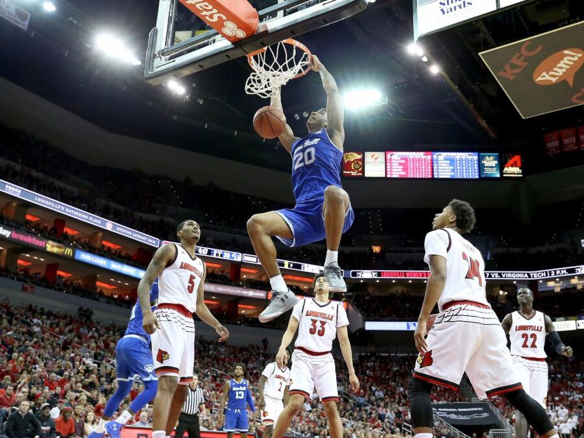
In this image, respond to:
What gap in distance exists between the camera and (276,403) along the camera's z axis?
11.1 meters

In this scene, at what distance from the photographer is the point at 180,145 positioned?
3881 cm

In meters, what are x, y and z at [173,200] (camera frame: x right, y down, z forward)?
(-7.60, -1.17, 37.38)

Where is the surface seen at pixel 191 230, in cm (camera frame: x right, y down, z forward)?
(-117, 14, 673)

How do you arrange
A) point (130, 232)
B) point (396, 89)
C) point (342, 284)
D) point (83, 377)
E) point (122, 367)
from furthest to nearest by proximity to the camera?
1. point (130, 232)
2. point (396, 89)
3. point (83, 377)
4. point (122, 367)
5. point (342, 284)

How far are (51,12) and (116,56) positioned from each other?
3.05 meters

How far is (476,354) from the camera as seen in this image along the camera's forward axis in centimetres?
465

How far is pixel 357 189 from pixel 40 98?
830 inches

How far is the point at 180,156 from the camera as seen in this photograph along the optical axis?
3891cm

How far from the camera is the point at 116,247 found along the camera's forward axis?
3675 cm

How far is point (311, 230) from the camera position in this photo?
5620mm

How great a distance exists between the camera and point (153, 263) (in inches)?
246

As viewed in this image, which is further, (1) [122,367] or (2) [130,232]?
(2) [130,232]

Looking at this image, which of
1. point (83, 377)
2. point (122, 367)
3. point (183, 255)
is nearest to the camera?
point (183, 255)

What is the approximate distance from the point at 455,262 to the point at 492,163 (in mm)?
31031

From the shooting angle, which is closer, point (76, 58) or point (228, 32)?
point (228, 32)

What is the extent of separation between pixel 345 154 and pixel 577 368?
17.8 metres

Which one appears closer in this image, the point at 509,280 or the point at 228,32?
the point at 228,32

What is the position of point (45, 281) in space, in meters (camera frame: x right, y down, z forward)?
(-12.37, 3.16, 29.55)

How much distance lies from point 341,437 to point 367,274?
2998 centimetres

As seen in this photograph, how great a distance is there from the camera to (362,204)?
40828mm

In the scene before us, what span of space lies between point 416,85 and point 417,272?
1360 centimetres

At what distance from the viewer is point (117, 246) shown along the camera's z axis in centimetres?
3659
